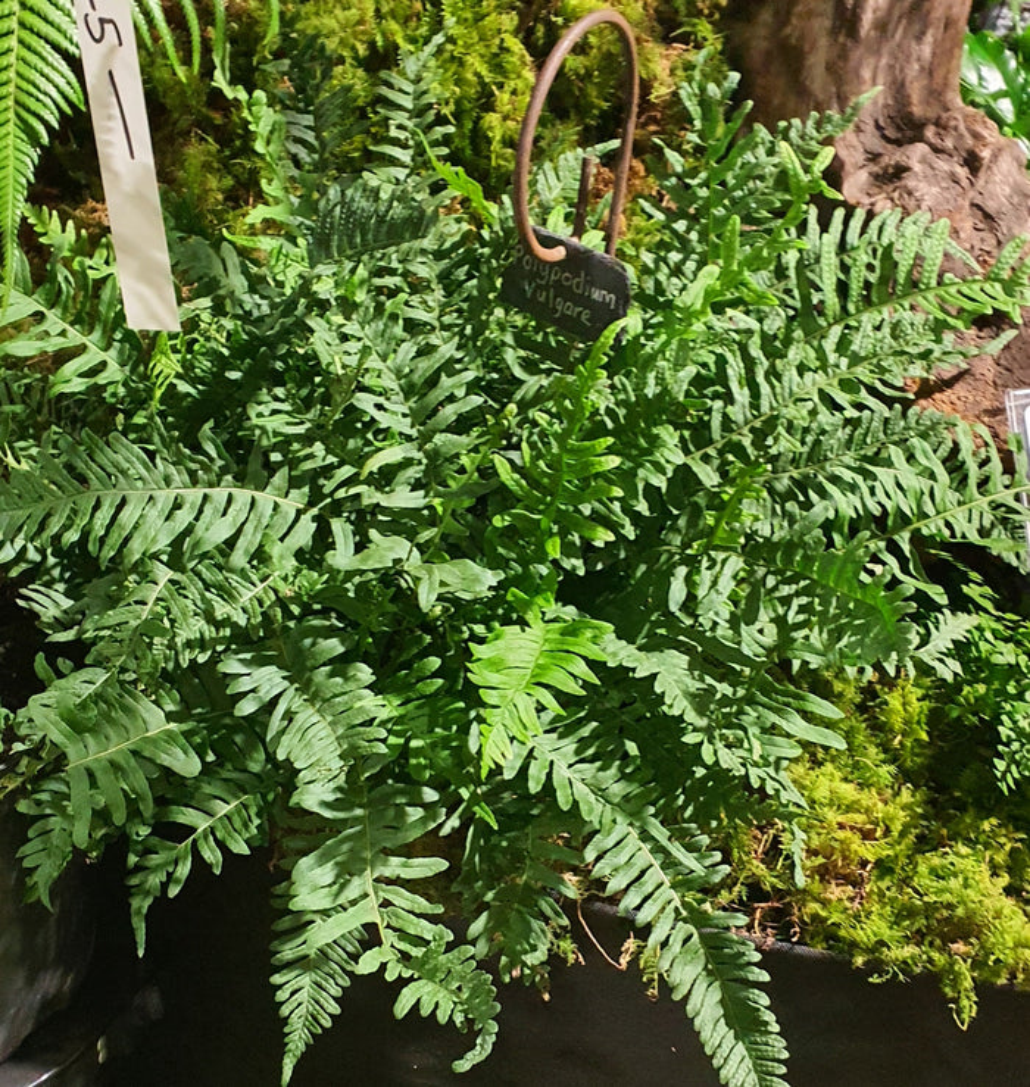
what length is the slate plant label near (568,287)
66 mm.
Let me know the depth of the fern frond near (197,836).
813 mm.
